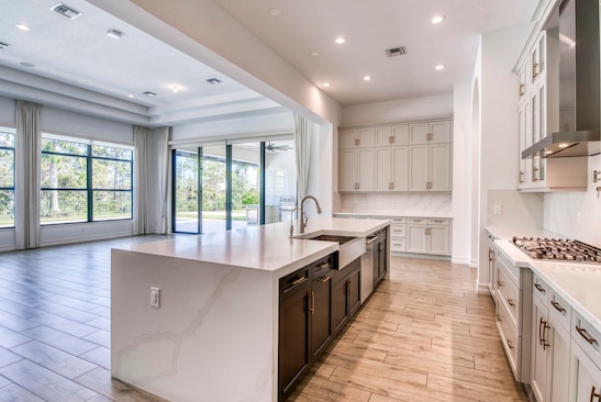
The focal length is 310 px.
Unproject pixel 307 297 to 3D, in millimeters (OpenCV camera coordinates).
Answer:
(43, 629, 2093)

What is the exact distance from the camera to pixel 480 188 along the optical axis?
12.9ft

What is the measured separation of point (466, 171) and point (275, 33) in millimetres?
4184

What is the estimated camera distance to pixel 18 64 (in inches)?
212

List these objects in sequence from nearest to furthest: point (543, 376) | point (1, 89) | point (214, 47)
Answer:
point (543, 376) → point (214, 47) → point (1, 89)

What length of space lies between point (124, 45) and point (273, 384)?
16.7ft

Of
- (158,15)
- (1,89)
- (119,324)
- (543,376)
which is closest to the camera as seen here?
(543,376)

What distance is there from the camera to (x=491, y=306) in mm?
3616

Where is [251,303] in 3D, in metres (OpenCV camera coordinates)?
(-0.26, 0.55, 1.70)

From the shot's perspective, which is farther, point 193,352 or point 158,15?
point 158,15

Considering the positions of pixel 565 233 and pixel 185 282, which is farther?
pixel 565 233

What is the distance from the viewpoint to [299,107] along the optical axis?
537 cm

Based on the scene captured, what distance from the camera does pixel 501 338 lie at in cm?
270

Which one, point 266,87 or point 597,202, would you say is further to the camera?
point 266,87

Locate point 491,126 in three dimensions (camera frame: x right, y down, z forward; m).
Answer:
(2.35, -0.92, 3.86)

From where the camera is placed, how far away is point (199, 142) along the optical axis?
28.2ft

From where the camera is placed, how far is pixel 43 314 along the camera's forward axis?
10.9 feet

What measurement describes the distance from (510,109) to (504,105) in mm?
73

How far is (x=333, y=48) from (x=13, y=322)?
4.83 metres

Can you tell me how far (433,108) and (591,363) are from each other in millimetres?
5990

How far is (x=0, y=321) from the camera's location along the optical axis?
3122mm

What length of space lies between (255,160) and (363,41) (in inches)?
173

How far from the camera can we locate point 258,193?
7856 mm
